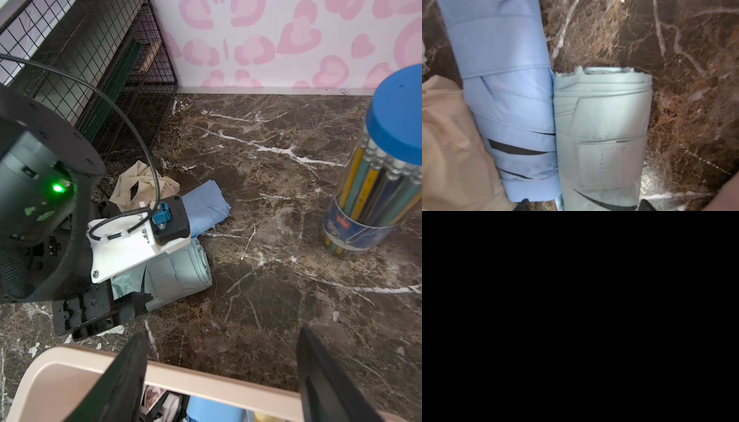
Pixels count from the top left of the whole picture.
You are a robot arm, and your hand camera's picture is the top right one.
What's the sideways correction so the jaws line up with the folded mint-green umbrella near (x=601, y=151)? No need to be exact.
Right 0.01 m.
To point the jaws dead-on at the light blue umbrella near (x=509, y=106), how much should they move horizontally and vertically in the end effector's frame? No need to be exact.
Left 0.05 m, up 0.05 m.
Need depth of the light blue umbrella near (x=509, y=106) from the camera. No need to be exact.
Around 0.10 m.
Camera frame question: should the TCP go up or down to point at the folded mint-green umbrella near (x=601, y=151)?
Up.
